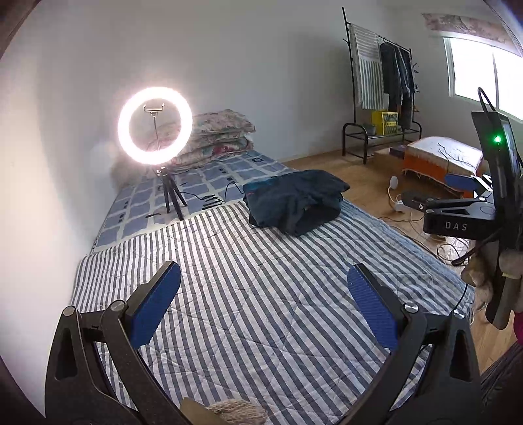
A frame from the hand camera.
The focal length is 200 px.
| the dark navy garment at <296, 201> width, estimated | 0.307 meters. |
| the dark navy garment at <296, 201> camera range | 0.602 meters. |
